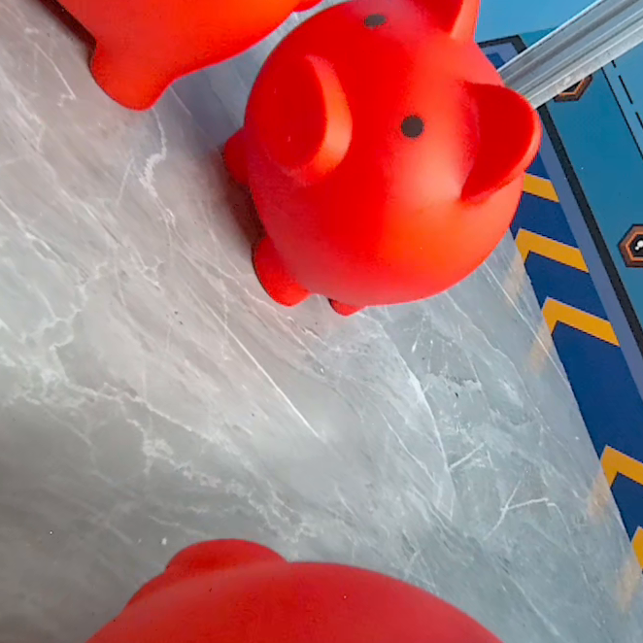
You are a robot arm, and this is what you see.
1. Does the pig at (383, 146) measure less than 20 centimeters from side to side? Write 1 for yes and 0 for no.
1
2. Camera-to-pig at (383, 146) range? [centimeters]
about 20.3 centimeters
